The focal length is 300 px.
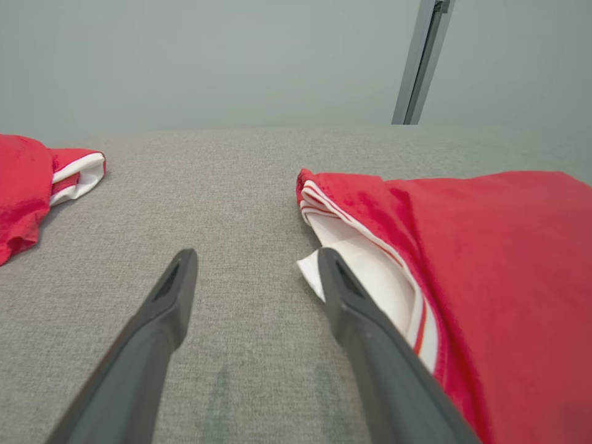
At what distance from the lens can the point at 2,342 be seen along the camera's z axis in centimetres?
14.5

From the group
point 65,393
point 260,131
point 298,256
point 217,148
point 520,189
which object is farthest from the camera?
point 260,131

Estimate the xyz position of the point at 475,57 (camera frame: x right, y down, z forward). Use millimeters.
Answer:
(368, -340, 658)

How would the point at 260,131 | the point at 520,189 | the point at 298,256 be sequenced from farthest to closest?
the point at 260,131 > the point at 520,189 > the point at 298,256

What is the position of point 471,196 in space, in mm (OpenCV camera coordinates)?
(118, -17, 216)

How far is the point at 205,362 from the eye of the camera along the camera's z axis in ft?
0.474

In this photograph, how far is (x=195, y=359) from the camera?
14.5cm

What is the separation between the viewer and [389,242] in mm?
176

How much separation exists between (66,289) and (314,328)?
0.155m

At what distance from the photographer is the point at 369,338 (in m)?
0.071

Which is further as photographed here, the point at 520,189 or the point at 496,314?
the point at 520,189

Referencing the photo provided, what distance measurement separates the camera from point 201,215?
0.230m

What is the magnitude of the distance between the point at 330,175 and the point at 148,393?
0.593 ft

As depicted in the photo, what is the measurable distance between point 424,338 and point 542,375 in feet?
0.163

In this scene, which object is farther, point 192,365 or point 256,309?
point 256,309

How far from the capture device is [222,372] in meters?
0.142

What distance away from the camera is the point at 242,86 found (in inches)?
24.99

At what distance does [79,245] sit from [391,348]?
0.222 m

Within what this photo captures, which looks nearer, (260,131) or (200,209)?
(200,209)

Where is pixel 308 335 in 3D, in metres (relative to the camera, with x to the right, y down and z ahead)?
(0.006, 0.060, 0.158)

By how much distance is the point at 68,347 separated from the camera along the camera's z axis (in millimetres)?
145

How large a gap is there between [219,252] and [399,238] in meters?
0.113

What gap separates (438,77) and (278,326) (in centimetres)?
70.8
